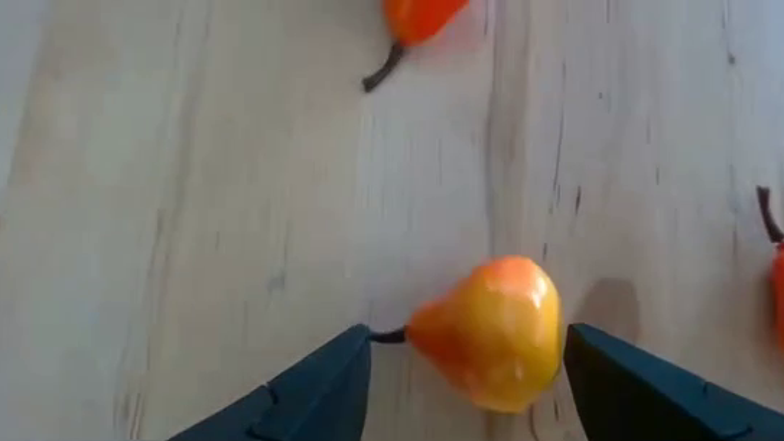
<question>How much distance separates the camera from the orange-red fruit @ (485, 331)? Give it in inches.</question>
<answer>Roughly 3.7 in.</answer>
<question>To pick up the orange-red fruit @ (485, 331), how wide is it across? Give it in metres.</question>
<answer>Roughly 0.030 m.</answer>
